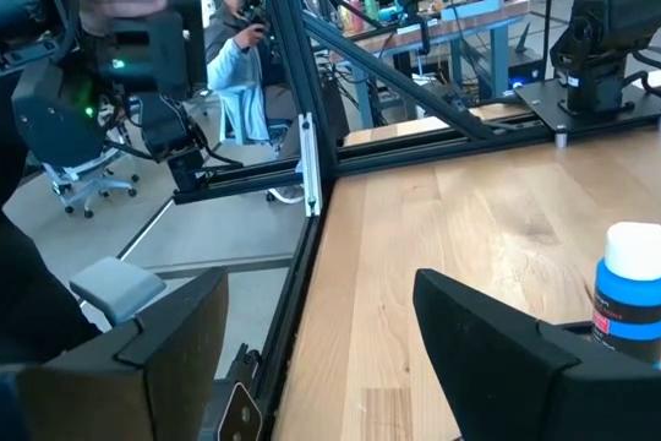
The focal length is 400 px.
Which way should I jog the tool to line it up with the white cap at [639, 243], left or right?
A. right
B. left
A. right
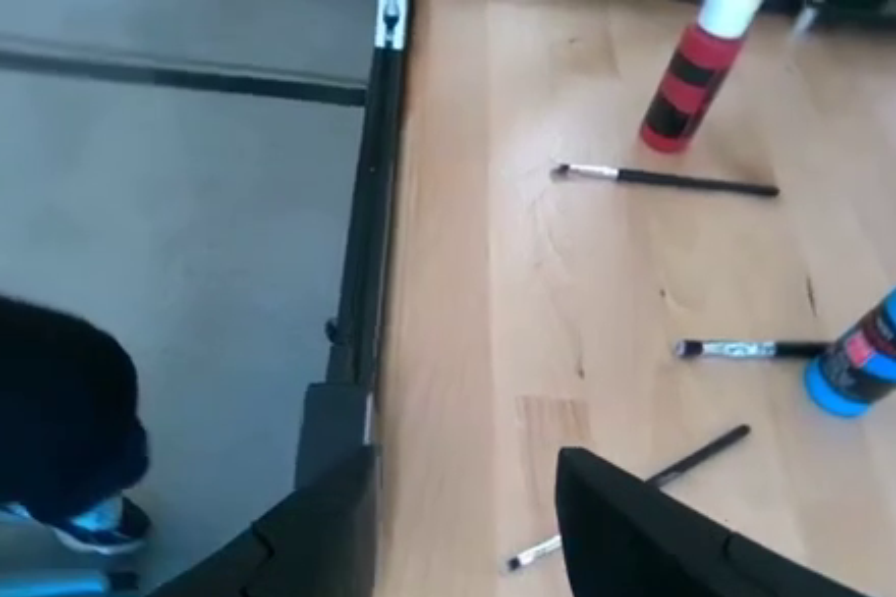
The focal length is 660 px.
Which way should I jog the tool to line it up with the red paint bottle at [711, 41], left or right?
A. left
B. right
B. right
